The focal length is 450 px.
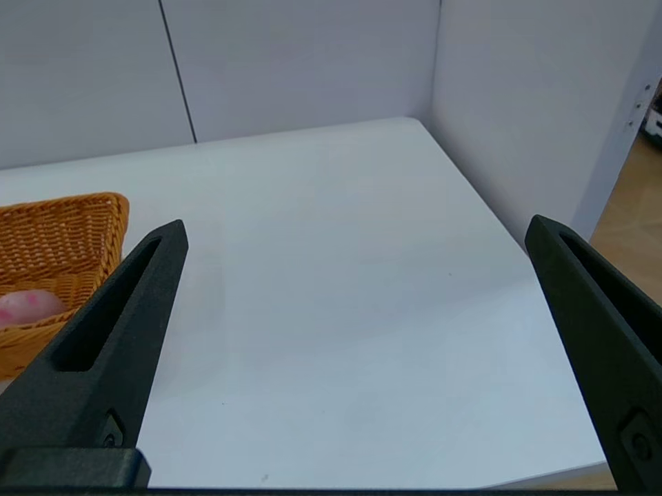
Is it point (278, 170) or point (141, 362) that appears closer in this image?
point (141, 362)

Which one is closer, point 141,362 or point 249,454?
point 141,362

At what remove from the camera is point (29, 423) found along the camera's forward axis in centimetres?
6.5

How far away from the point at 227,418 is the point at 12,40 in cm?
55.8

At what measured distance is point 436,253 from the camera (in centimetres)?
46.9

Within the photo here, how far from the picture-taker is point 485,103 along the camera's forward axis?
1.774ft

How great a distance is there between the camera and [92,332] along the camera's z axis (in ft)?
0.283

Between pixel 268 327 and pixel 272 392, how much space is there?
0.218 feet

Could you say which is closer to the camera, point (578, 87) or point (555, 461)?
point (555, 461)

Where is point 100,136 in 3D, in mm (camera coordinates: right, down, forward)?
(-347, -168, 654)

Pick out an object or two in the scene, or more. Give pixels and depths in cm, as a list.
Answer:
- peach (21, 308): 36.0 cm

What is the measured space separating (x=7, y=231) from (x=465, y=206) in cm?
49.3

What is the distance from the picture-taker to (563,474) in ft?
0.980

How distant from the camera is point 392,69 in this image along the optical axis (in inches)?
26.60

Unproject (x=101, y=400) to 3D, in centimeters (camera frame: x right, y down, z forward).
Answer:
(-3.9, 2.6, 7.3)

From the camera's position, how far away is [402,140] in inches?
26.30

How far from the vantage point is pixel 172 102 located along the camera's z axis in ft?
2.106

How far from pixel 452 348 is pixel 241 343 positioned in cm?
17.9
